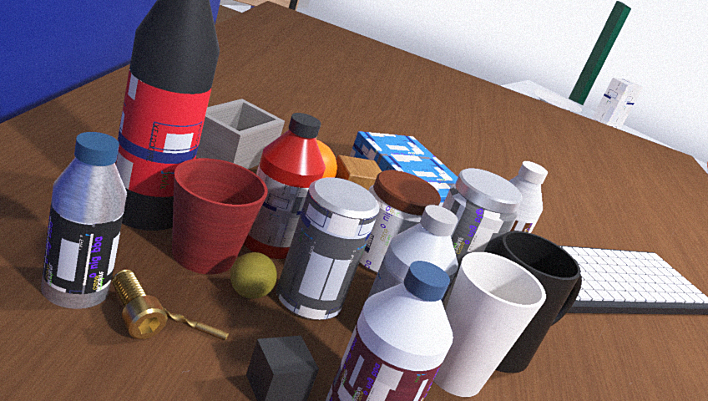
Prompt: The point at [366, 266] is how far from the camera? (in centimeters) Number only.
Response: 71.2

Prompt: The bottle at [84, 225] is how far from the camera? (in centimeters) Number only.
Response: 49.1

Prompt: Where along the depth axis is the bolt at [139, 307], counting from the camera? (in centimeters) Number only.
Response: 50.9

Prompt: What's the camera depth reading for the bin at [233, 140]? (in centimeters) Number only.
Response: 78.6

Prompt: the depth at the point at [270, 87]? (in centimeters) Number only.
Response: 113.0

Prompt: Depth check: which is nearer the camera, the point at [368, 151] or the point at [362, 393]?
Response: point at [362, 393]

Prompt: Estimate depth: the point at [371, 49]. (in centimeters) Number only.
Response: 159.3

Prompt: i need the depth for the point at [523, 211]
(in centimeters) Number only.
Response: 74.1

